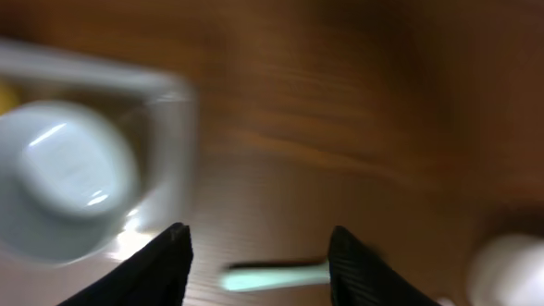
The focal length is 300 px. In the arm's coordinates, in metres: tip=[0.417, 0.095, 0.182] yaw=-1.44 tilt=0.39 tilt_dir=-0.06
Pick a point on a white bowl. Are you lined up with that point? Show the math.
White bowl: at (52, 172)
Spot straight below the gripper: (241, 166)
Gap right in the image ≈ -0.165 m
Gap up in the image ≈ -0.003 m
Image right, in the arm's axes = (cos(yaw), sin(yaw)) = (cos(-1.44), sin(-1.44)) = (0.130, -0.991)
Image up, in the arm's axes = (-sin(yaw), cos(yaw)) = (0.991, 0.130)
Move = gap right · image right + gap up · image up = -0.165 · (0.130, -0.991) + (-0.003) · (0.991, 0.130) = (-0.024, 0.163) m
New position = tip + move = (0.417, 0.095) + (-0.024, 0.163) = (0.393, 0.258) m
Length of the move = √((-0.024)² + 0.163²) = 0.165 m
Lined up (within 0.02 m)? 0.165 ≥ 0.02, so no
